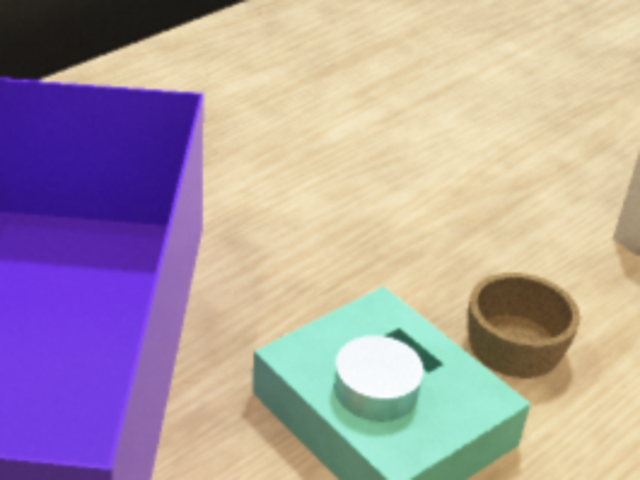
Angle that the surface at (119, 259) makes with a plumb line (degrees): 90
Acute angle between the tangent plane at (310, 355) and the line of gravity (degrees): 90
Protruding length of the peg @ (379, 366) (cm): 1.8
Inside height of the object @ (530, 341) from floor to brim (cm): 2.8
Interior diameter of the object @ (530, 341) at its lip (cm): 5.6
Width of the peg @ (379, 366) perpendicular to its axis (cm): 4.6
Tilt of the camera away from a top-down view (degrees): 51
